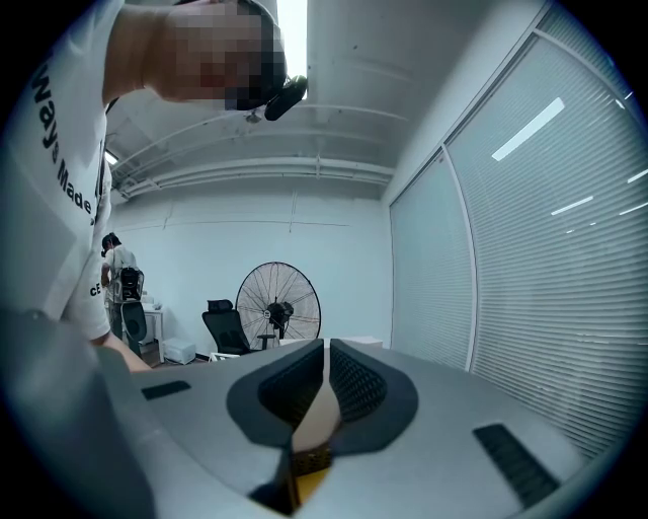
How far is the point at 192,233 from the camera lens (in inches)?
83.60

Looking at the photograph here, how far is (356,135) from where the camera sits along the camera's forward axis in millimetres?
1960

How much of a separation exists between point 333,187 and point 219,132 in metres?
2.302

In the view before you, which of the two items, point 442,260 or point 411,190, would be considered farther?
point 411,190

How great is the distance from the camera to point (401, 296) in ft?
5.401

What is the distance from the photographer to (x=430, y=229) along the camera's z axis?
1212 millimetres

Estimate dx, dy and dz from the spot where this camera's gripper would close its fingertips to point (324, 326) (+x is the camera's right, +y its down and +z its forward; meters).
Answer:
(0.002, 0.844, 1.820)

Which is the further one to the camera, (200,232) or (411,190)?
(200,232)

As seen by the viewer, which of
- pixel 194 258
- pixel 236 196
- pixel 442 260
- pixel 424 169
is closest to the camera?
pixel 442 260

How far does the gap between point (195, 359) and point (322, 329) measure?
2037 mm

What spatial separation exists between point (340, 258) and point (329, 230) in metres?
0.460

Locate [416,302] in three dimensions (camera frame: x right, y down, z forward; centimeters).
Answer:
(90.9, 43.0, 135.4)

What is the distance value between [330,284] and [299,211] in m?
1.207

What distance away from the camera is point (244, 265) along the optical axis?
2069 mm

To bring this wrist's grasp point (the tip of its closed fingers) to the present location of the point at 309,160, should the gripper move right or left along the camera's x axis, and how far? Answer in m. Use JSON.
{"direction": "left", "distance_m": 0.194}

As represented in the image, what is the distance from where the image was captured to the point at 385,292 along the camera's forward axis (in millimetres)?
2003

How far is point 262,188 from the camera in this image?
2.359 meters

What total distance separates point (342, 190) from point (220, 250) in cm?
220.5

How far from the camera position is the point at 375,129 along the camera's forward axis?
2030 mm

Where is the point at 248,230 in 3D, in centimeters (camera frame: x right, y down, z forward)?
(-116.8, -43.8, 218.0)

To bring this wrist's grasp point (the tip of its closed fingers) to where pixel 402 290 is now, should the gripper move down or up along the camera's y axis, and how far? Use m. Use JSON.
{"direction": "down", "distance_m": 0.308}

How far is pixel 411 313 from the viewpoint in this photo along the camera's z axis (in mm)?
1409

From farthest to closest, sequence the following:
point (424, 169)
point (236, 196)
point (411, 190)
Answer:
1. point (236, 196)
2. point (411, 190)
3. point (424, 169)

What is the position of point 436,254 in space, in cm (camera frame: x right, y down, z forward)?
(94.7, -3.6, 112.5)

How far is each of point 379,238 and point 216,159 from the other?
322.6 cm

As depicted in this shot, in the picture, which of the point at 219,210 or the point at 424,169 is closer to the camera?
the point at 424,169

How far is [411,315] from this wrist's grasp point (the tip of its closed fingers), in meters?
1.671
